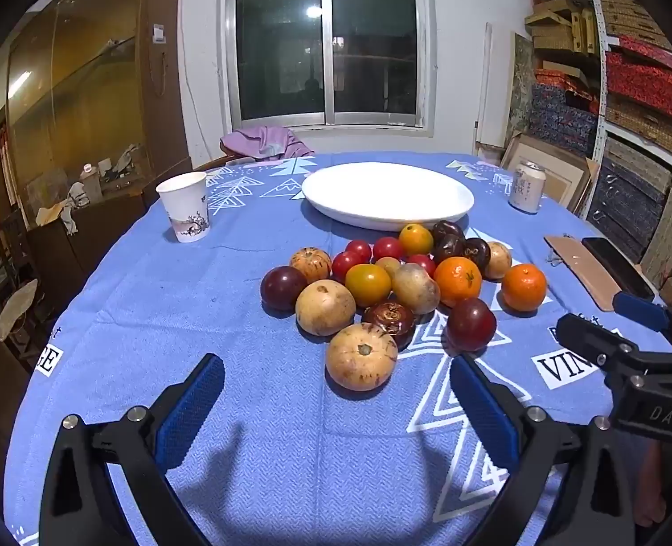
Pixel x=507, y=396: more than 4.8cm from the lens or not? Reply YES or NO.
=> YES.
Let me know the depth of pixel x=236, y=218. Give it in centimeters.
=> Approximately 38.8cm.
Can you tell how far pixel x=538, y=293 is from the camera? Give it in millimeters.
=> Approximately 197mm.
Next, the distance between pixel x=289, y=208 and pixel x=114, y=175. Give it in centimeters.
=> Approximately 138.3cm.
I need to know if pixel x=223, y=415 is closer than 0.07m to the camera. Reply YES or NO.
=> NO.
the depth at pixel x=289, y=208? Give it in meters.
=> Approximately 0.406m.
